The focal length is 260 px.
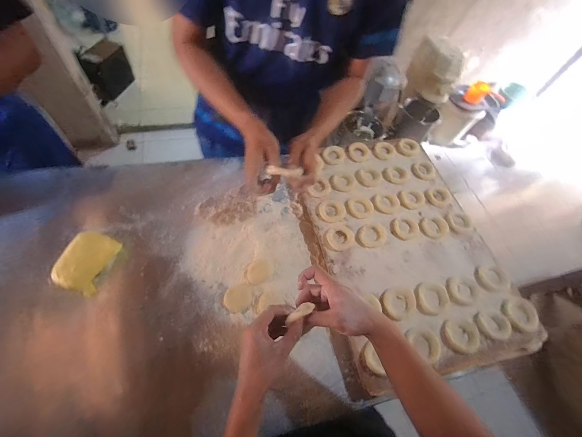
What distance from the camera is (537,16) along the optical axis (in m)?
1.884

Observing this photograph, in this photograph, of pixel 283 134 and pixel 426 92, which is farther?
pixel 426 92

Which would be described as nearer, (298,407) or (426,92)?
(298,407)

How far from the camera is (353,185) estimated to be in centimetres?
70.6

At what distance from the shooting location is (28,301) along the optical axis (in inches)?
20.07

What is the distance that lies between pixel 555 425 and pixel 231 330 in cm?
163.1

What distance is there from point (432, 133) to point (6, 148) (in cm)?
253.7

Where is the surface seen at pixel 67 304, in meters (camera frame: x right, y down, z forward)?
(-0.422, 0.162, 0.500)

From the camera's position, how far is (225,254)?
593 millimetres

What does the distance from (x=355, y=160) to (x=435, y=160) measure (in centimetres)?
190.1

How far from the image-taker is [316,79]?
66.9 centimetres

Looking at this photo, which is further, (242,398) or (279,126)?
(279,126)

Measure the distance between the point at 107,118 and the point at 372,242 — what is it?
185.0cm

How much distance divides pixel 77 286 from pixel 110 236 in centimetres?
11.0

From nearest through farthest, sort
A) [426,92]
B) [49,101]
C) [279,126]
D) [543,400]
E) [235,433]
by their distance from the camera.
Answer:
[235,433] < [279,126] < [543,400] < [49,101] < [426,92]

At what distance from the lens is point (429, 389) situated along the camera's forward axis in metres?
0.374

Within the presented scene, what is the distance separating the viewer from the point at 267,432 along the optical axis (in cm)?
43.7

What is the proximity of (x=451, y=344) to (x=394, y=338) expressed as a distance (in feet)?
0.782

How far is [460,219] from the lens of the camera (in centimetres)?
68.6

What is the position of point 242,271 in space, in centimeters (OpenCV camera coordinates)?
(-10.5, 11.5, 57.6)

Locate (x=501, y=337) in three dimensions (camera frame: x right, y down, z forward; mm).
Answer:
(426, 241, 536)

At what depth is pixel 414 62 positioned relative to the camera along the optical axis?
5.237 ft

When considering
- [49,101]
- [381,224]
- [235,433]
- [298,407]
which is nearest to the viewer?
[235,433]
